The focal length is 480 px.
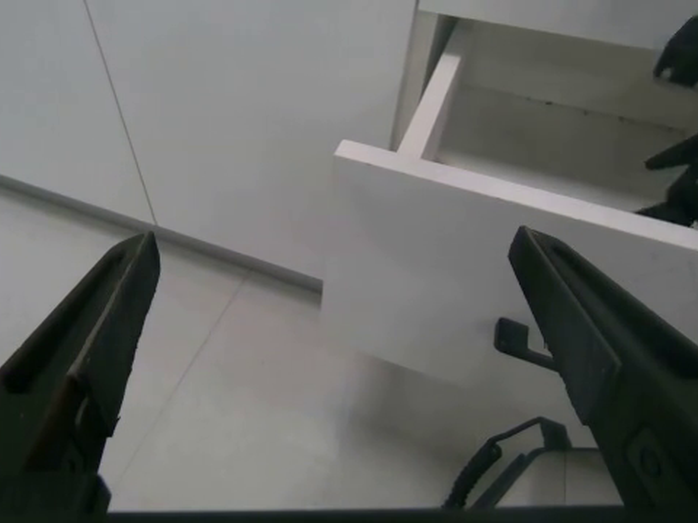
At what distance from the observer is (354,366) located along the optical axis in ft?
2.601

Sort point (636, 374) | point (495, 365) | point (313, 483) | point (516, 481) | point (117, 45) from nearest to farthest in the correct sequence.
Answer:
1. point (636, 374)
2. point (495, 365)
3. point (516, 481)
4. point (117, 45)
5. point (313, 483)

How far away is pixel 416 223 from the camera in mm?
319

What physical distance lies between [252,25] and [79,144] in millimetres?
401

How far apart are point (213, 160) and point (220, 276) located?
0.280 metres

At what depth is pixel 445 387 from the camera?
78.6 cm

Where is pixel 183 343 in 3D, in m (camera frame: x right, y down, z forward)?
(-0.284, 0.139, 0.798)

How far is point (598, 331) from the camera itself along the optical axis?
10.1 cm

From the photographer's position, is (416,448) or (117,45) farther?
(416,448)

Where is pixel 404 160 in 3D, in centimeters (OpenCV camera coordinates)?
(3.2, -6.2, 30.1)

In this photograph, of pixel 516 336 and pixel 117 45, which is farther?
pixel 117 45

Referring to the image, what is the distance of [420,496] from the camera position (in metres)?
0.680

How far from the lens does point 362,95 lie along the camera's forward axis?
0.531m

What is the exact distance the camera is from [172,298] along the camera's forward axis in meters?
0.847

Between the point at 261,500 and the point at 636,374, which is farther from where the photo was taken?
the point at 261,500

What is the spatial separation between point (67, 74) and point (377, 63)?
1.449 feet

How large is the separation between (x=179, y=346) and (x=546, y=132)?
0.638 metres

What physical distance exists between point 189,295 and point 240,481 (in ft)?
1.121

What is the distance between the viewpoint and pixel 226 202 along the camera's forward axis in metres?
0.724

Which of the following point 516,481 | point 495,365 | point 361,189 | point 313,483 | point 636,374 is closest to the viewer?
point 636,374

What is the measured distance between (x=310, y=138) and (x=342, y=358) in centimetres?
37.7

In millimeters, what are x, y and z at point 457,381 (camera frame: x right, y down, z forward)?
(93, 105, 436)

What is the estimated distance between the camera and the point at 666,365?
0.091 m
